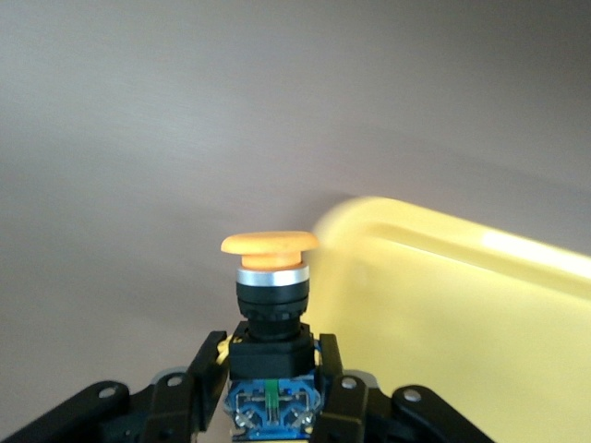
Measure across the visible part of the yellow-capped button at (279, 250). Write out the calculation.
Real size ~ 3.1 cm
Edges: (230, 253), (309, 249)
Size in pixels = sqrt((309 - 230)**2 + (253 - 249)**2) = 79 px
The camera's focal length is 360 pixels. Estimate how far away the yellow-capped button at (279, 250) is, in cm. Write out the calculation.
Distance = focal length * real size / size in pixels = 360 * 3.1 / 79 = 14.1 cm
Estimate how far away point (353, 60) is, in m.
0.225
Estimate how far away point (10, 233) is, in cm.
23.7
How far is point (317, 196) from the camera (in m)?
0.230
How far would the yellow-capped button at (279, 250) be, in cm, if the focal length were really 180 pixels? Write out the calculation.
Distance = focal length * real size / size in pixels = 180 * 3.1 / 79 = 7.1 cm
